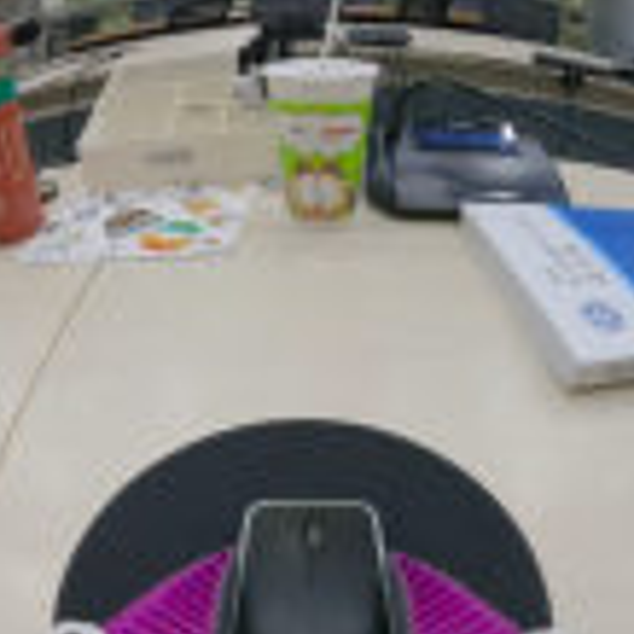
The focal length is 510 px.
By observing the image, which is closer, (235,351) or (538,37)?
(235,351)

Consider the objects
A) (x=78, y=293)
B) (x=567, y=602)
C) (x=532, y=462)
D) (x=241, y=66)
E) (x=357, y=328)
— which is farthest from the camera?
(x=241, y=66)

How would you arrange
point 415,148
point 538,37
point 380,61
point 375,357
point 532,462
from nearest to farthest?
1. point 532,462
2. point 375,357
3. point 415,148
4. point 380,61
5. point 538,37

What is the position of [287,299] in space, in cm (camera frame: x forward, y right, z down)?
(35.1, -2.0, -1.2)

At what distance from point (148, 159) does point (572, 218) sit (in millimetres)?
422

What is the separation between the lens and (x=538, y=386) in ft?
0.93

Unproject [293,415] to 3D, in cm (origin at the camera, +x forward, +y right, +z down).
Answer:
(26.6, -1.2, 5.2)

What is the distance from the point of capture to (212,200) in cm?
48.2

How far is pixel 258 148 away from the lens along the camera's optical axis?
0.51 m

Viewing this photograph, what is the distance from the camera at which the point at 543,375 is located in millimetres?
289

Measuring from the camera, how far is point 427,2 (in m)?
2.40

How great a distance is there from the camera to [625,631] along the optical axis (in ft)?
0.52

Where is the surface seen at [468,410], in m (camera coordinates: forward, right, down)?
(0.269, 0.083, 0.050)

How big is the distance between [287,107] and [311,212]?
0.305ft

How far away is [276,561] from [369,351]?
0.16m

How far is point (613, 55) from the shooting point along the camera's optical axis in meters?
3.06

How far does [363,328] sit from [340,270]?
0.07 m

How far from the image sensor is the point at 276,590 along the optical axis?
0.16 meters

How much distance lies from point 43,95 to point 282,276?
1576 millimetres

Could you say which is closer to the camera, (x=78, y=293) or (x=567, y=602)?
(x=567, y=602)

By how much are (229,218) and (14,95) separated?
0.25 m

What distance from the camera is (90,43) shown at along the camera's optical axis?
9.780 ft

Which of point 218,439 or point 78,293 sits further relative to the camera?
point 78,293
